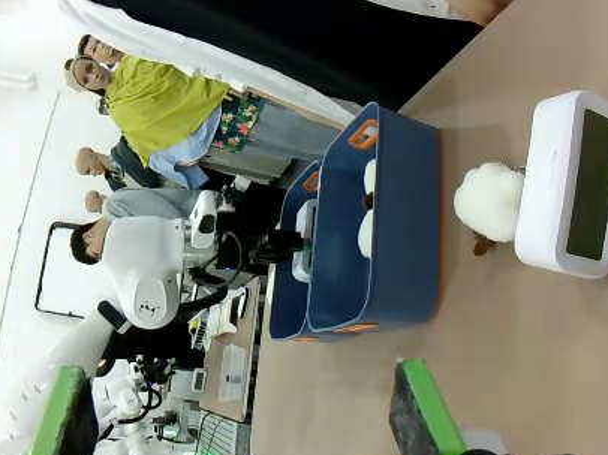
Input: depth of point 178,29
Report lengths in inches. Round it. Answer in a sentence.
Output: Point 178,29 is at a depth of 30 in.
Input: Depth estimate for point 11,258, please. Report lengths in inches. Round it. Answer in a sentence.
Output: In this image, the depth of point 11,258 is roughly 164 in.
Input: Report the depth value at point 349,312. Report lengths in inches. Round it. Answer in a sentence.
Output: Point 349,312 sits 30 in from the camera.
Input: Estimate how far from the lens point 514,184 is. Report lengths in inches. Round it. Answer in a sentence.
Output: The distance from the camera to point 514,184 is 19 in.
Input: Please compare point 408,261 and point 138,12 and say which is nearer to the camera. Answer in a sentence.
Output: Between point 408,261 and point 138,12, the one closer to the camera is point 408,261.
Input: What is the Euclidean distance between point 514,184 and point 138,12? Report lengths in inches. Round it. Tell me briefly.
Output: Straight-line distance, point 514,184 to point 138,12: 23 in.
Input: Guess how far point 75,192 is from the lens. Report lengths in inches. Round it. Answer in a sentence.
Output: The distance from the camera to point 75,192 is 178 in.
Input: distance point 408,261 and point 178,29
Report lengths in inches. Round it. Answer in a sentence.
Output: As the crow flies, point 408,261 to point 178,29 is 19 in.
